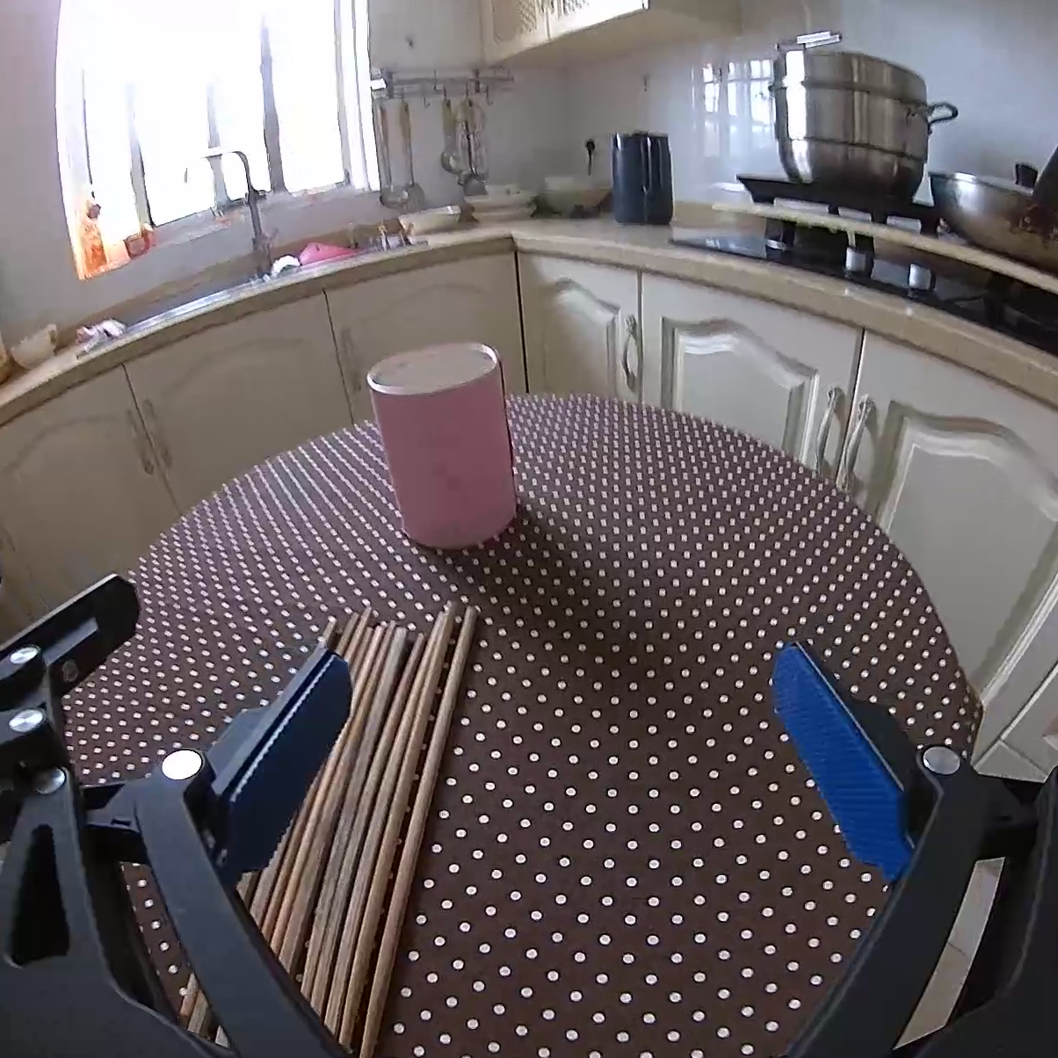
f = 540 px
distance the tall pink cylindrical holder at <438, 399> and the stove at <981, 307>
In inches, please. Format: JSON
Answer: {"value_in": 30}
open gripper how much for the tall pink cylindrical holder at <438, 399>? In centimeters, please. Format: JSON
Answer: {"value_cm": 8}
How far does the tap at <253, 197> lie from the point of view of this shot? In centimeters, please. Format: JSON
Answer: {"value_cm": 108}
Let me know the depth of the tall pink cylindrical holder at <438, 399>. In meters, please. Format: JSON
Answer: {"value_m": 0.30}
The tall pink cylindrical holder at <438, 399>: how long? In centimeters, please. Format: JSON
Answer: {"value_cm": 14}
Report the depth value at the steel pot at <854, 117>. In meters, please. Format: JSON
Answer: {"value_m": 0.59}
